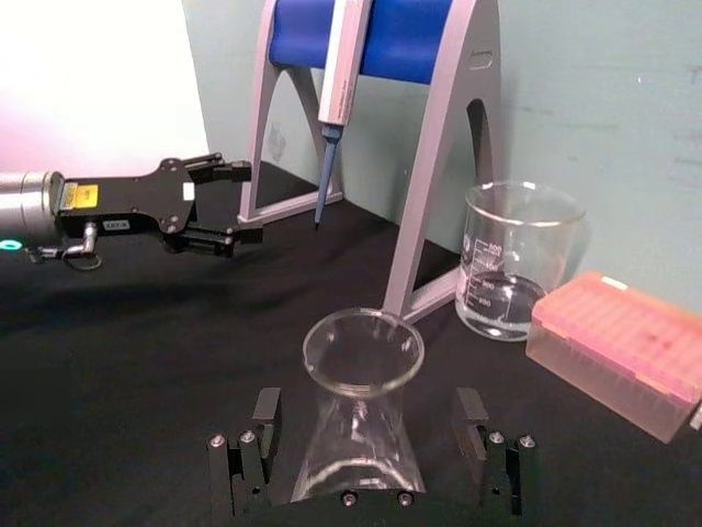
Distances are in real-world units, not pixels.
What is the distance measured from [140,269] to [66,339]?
0.122m

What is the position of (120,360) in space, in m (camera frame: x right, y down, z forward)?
(-0.192, 0.081, 0.361)

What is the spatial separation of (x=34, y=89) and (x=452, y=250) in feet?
2.840

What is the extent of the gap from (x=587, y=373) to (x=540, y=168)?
7.46 inches

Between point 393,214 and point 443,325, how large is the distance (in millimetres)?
230

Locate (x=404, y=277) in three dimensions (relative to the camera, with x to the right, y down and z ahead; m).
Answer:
(0.049, 0.012, 0.377)

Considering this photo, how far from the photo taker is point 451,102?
322 millimetres

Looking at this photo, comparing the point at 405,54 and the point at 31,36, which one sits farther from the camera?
the point at 31,36

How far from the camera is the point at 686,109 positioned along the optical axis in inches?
11.89

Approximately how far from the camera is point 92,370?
35.1cm

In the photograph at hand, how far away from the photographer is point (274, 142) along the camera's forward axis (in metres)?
0.788

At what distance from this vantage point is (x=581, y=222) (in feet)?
1.272

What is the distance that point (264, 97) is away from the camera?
1.707 feet

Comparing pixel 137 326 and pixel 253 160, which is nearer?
pixel 137 326

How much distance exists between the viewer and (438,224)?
532 mm

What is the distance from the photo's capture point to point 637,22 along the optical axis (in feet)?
1.008

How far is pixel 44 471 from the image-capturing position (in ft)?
0.900

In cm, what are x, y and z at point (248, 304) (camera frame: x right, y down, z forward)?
(-9.9, 4.0, 42.7)

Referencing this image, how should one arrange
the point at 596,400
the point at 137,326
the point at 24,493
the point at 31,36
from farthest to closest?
the point at 31,36
the point at 137,326
the point at 596,400
the point at 24,493

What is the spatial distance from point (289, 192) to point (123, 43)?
53.4cm

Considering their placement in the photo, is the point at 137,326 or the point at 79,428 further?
the point at 137,326

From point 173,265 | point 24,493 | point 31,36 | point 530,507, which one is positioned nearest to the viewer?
point 530,507

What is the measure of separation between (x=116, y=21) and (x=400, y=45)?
2.556ft
